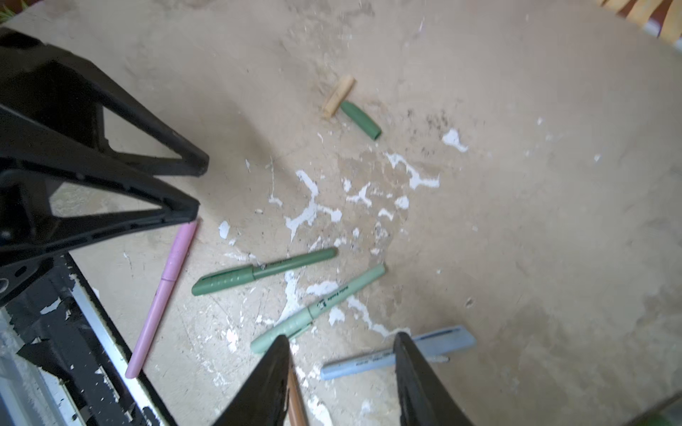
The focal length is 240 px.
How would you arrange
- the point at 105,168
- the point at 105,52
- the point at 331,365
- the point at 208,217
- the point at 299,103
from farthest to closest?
1. the point at 105,52
2. the point at 299,103
3. the point at 208,217
4. the point at 331,365
5. the point at 105,168

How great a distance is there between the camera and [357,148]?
278mm

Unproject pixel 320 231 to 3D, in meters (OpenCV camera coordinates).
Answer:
(-0.021, 0.020, 0.251)

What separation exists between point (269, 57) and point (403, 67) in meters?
0.18

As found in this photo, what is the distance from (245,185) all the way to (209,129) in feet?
0.28

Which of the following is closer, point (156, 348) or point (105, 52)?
point (156, 348)

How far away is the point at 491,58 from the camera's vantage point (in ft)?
1.04

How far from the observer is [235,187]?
0.27m

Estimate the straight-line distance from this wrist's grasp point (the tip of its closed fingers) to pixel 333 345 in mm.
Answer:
142

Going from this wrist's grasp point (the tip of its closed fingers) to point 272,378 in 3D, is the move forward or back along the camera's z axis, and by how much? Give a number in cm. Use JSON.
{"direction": "back", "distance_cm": 1.9}

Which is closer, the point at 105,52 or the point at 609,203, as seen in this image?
the point at 609,203

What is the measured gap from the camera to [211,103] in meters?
0.30

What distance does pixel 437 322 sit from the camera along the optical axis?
8.90 inches

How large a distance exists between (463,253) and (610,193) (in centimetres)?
18.2

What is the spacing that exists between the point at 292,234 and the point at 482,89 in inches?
11.34

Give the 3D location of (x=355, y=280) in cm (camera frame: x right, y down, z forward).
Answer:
(1.5, 6.1, 22.7)

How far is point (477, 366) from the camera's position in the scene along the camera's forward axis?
216 mm

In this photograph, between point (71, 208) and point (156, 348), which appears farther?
point (71, 208)

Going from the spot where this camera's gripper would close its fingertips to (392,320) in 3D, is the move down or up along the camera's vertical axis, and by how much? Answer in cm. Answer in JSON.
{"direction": "down", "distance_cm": 4.5}

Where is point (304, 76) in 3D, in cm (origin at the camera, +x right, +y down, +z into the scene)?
(-4.6, -16.2, 30.8)

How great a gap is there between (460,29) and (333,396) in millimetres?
439

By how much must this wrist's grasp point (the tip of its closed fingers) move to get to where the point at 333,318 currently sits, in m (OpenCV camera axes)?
(-0.006, 0.045, 0.133)

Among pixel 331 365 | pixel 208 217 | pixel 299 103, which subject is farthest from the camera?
pixel 299 103

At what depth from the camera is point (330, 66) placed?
0.31 meters

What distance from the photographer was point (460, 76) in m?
0.31

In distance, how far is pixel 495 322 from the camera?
0.23 m

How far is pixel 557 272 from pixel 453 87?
226mm
